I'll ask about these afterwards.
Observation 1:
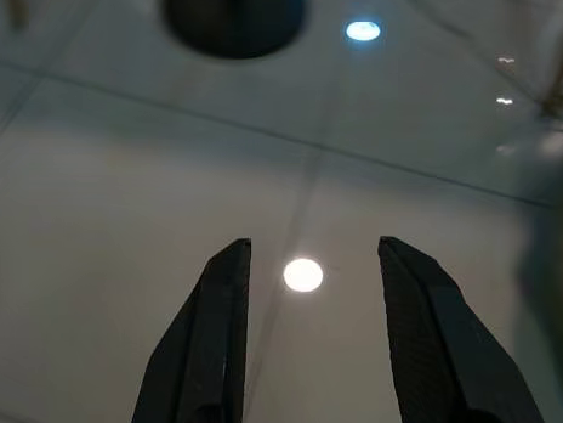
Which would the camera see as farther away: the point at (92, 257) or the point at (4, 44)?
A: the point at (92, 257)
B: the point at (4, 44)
B: the point at (4, 44)
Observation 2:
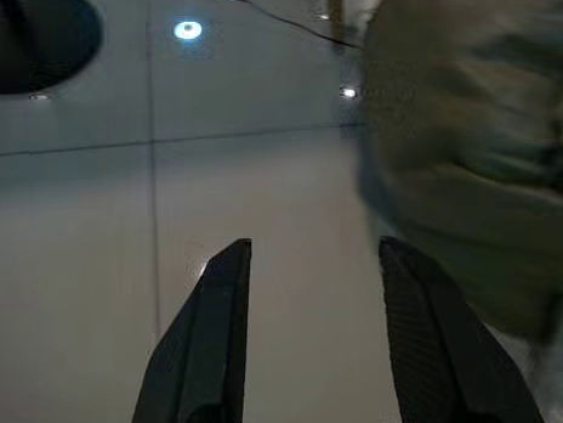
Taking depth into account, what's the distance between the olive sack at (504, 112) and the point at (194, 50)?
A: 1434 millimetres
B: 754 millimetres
B: 754 millimetres
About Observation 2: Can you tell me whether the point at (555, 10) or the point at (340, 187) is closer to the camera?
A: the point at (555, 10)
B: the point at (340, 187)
A: the point at (555, 10)
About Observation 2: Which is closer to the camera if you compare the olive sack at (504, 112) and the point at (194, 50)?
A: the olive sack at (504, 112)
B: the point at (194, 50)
A: the olive sack at (504, 112)
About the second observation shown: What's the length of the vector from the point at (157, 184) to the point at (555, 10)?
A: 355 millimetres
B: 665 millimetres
B: 665 millimetres
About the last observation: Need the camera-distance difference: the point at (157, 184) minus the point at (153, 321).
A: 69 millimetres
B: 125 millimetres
B: 125 millimetres
